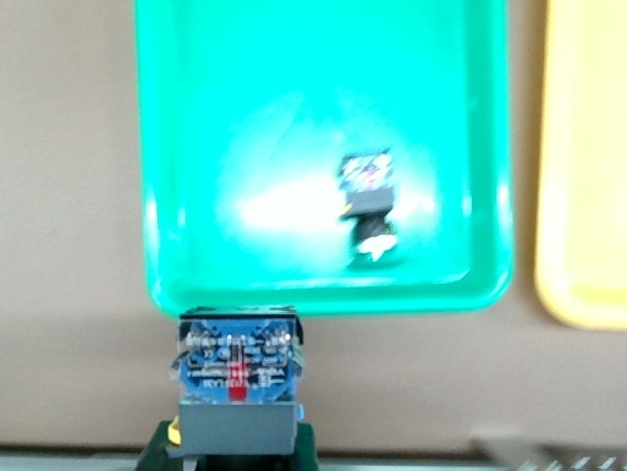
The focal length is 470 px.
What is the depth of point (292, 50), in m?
0.34
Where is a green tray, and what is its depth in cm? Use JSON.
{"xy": [274, 81], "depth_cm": 34.6}
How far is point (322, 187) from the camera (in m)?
0.35
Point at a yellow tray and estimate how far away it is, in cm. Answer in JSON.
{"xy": [598, 182], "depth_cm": 32.8}
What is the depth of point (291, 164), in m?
0.35
